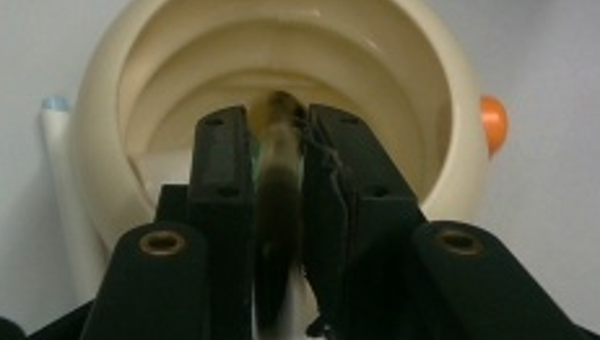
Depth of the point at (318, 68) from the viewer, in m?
0.195 m

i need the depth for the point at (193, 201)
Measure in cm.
7.7 cm

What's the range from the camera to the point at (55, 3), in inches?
9.5 in

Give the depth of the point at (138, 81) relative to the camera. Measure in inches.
5.6 in

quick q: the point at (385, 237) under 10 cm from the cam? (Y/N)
Y

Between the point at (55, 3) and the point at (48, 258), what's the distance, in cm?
11.6 cm

